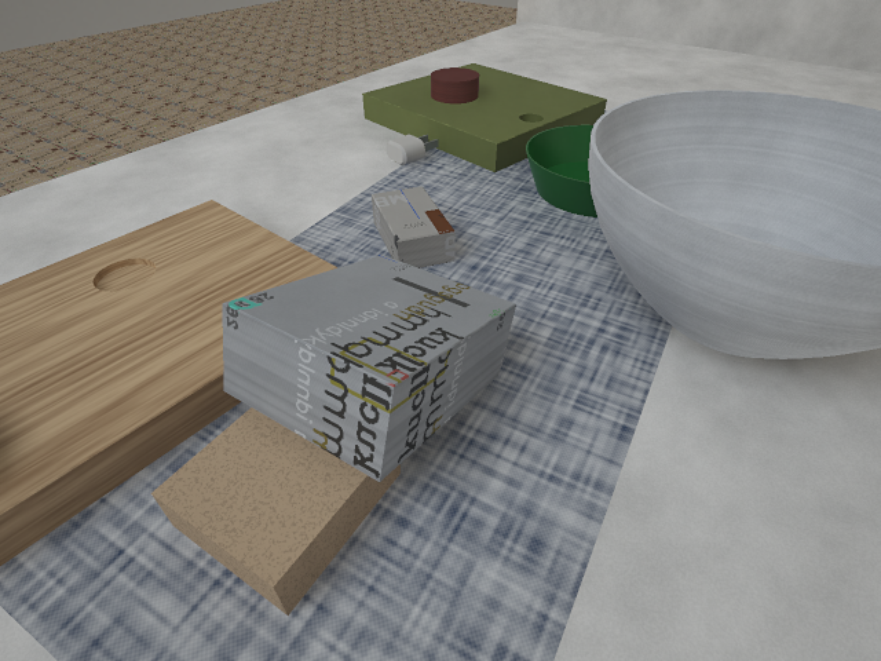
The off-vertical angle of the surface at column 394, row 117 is 0 deg.
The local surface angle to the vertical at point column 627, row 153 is 22 deg.
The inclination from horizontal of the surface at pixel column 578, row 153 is 68 deg.
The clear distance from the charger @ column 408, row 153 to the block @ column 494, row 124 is 0.4 centimeters.
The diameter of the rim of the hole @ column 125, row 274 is 2.9 centimeters.
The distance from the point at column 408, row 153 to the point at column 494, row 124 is 7.6 centimeters.
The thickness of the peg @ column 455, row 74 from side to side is 4.3 centimeters.
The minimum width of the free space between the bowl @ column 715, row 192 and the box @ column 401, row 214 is 7.9 centimeters.
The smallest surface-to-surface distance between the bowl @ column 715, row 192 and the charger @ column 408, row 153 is 17.6 centimeters.
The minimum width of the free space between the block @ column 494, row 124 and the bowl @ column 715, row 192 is 12.5 centimeters.
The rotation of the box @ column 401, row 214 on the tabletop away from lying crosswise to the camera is 70 deg.
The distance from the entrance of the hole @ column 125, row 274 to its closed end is 0.4 centimeters.
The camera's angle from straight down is 49 deg.
